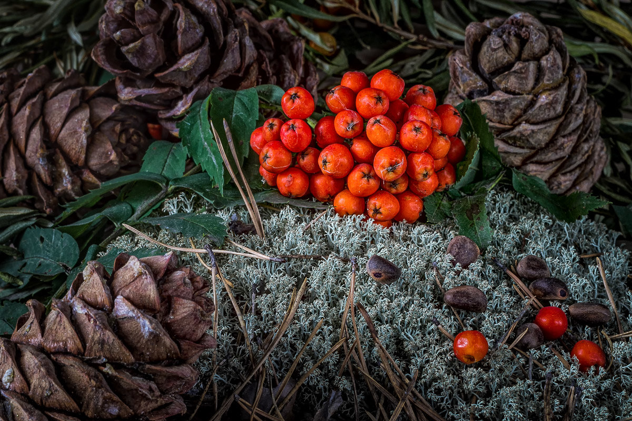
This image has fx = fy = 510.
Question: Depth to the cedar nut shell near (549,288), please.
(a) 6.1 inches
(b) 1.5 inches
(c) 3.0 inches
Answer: a

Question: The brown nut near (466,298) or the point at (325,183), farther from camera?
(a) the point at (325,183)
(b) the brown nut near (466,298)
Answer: a

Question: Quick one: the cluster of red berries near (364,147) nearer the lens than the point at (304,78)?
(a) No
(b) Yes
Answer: b

